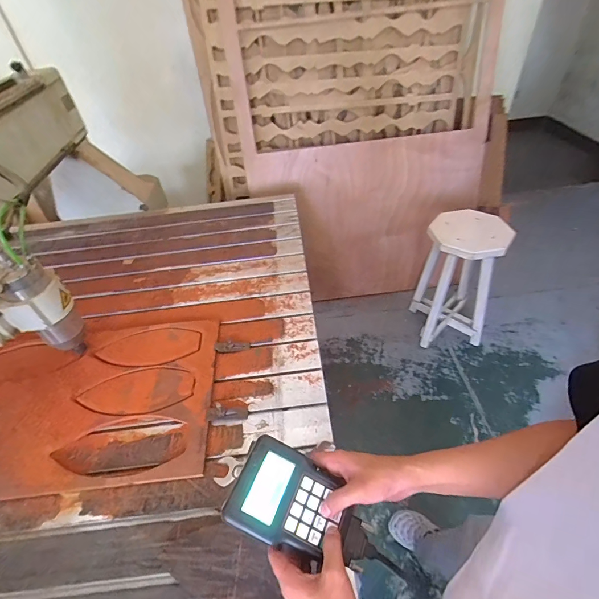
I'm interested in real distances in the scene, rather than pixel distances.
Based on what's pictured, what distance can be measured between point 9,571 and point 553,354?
215.9cm

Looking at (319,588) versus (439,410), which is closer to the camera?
(319,588)

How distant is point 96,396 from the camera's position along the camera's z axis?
89.4 centimetres

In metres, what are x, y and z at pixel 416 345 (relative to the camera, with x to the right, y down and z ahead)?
(0.606, 0.240, 1.810)

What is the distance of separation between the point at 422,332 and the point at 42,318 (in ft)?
5.272

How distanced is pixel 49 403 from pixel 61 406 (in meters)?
0.039

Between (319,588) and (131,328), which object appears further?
(131,328)

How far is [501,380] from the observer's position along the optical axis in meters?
1.646

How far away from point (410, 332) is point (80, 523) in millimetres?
1561

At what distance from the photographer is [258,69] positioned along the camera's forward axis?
164.9 centimetres

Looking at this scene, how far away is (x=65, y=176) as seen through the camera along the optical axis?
143.7 centimetres

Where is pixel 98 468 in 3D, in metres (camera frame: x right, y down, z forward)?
(-0.447, 0.375, 0.775)

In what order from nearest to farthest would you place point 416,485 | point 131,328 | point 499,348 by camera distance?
point 416,485 → point 131,328 → point 499,348

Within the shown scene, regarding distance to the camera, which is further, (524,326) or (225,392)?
(524,326)

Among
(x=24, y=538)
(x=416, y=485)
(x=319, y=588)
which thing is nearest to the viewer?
(x=319, y=588)

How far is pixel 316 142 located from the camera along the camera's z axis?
188.5 cm

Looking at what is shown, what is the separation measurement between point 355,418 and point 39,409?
1156 mm

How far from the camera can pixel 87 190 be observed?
1.492 meters

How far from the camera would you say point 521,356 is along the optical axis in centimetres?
175.3

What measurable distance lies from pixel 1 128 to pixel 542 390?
2.286 metres

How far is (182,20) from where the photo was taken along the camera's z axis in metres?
1.665

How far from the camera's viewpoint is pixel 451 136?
164.5 centimetres

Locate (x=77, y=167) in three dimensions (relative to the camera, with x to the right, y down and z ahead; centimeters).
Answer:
(-90.0, -53.5, 141.7)
